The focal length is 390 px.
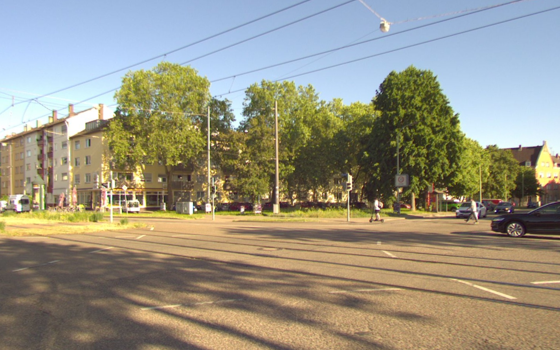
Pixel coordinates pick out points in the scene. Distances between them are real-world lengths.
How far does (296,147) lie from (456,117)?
720 inches

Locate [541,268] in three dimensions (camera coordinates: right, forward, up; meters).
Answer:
(5.30, 8.15, -1.85)

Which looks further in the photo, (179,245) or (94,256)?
(179,245)

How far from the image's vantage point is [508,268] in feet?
26.6

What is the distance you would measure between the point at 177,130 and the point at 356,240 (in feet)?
178

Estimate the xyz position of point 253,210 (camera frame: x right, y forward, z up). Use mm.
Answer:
(-3094, 44893, -3971)

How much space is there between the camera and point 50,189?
7117 cm

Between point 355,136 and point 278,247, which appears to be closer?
point 278,247

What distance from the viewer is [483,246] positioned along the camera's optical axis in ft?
41.0

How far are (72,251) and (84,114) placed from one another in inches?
2603

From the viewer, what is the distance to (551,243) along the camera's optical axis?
1358cm

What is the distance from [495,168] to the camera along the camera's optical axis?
251 feet

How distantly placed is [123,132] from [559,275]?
187 feet

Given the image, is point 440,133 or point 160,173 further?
point 160,173

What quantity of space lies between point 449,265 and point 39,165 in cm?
8554

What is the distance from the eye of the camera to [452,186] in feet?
157

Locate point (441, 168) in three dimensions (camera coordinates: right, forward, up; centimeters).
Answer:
(1734, 4330, 61)

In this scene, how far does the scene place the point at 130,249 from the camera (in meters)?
11.9

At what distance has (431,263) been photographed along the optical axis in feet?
28.4

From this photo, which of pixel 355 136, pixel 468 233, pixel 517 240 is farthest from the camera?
pixel 355 136

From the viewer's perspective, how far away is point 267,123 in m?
53.9

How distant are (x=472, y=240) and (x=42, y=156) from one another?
80.2m

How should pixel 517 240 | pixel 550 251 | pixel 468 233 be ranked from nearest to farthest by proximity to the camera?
1. pixel 550 251
2. pixel 517 240
3. pixel 468 233
